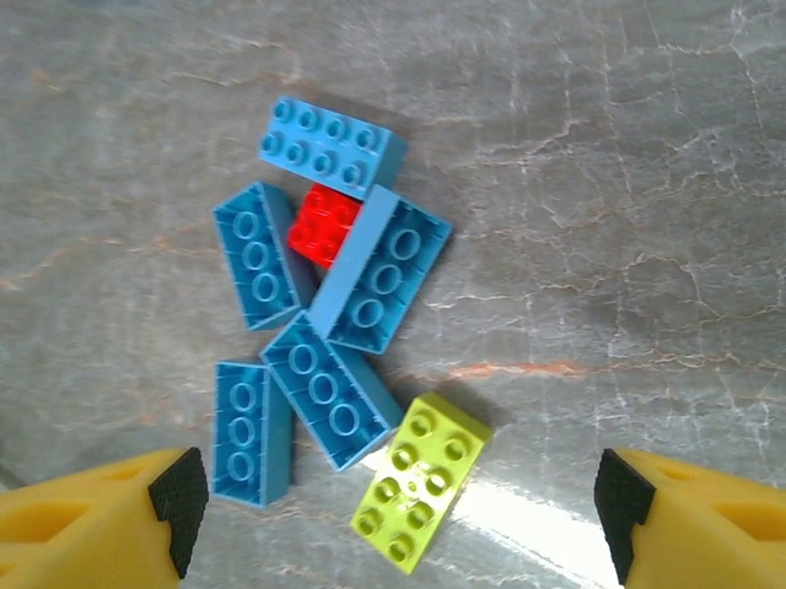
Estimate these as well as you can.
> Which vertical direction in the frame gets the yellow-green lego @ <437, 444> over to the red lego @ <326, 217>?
up
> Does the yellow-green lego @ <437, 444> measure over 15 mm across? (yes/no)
Yes
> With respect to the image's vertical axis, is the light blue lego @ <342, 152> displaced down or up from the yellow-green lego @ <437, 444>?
up
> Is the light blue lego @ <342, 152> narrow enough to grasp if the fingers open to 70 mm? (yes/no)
Yes
